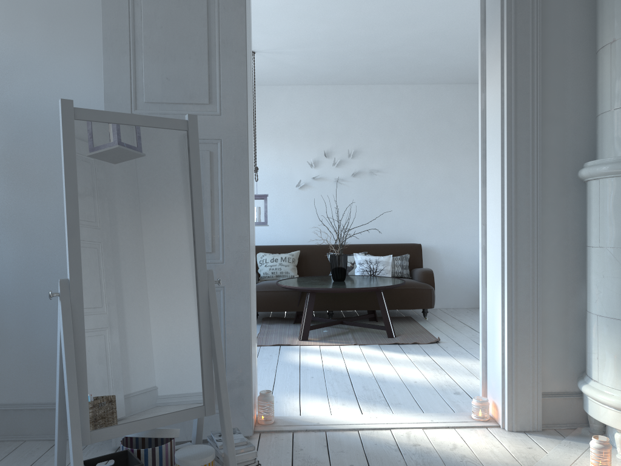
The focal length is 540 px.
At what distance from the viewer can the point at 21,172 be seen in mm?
2704

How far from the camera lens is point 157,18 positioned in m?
2.54

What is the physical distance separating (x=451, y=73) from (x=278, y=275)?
10.1ft

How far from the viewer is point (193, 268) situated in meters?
2.02

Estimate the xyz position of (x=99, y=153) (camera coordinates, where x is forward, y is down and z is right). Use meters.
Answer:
(1.85, -0.31, -0.73)

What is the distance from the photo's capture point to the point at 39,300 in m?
2.72

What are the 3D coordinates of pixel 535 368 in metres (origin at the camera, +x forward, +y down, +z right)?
(2.73, 0.64, 1.14)

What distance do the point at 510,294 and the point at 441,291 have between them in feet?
13.5

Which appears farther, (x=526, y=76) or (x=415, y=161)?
(x=415, y=161)

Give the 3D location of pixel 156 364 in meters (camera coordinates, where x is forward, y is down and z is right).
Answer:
(1.91, 0.43, -0.55)

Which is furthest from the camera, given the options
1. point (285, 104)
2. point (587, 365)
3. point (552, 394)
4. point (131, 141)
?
point (285, 104)

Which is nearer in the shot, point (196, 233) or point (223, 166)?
point (196, 233)

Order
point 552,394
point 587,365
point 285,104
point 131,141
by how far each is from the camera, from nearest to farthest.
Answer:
point 131,141, point 587,365, point 552,394, point 285,104

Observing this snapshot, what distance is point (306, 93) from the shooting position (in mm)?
6670

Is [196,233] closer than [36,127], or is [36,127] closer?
[196,233]

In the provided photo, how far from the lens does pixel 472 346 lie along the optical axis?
15.4 ft

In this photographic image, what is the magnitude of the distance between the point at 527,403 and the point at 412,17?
327 cm

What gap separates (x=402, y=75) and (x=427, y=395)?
4.16 m

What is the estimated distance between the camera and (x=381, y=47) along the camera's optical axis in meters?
5.31

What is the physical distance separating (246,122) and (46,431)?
1.86 m

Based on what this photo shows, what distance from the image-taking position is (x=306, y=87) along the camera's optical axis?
6667 mm

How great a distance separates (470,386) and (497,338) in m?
0.83

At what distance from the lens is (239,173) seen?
104 inches
